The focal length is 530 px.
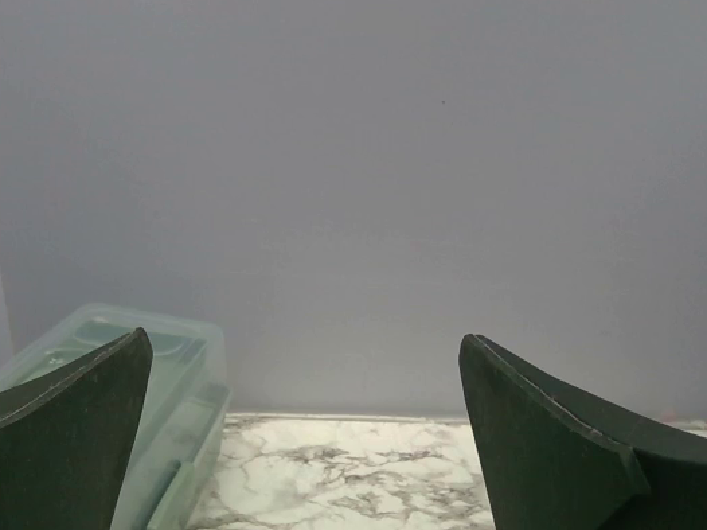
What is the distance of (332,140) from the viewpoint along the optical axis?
0.68 m

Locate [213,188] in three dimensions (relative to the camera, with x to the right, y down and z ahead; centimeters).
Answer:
(-18.4, -9.9, 68.4)

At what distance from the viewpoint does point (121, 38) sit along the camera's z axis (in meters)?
0.60

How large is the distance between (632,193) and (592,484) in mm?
790

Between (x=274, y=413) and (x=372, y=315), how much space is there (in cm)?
22.6

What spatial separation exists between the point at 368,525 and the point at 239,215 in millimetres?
433

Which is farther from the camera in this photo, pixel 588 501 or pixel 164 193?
pixel 164 193

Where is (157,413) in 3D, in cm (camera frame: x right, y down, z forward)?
(-19.0, 14.4, 49.7)

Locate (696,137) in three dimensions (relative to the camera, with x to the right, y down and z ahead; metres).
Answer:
(0.472, -0.174, 0.745)

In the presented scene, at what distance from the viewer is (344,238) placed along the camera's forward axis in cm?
73.6

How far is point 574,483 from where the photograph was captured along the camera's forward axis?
83 mm

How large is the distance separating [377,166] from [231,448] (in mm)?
448

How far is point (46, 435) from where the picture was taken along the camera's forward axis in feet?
0.30

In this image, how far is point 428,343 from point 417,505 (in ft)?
0.78

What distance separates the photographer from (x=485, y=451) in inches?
4.98

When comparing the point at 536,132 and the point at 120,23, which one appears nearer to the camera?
the point at 120,23

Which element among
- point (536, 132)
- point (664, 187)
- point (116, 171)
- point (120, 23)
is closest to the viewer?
point (120, 23)

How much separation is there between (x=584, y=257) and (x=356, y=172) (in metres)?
0.37

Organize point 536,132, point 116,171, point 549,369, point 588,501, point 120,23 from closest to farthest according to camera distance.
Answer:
1. point 588,501
2. point 120,23
3. point 116,171
4. point 536,132
5. point 549,369

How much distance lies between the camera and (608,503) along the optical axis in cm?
7.3

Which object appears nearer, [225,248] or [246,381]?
[225,248]

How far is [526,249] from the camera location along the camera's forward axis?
2.564 ft

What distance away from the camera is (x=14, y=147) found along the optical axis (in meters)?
0.63
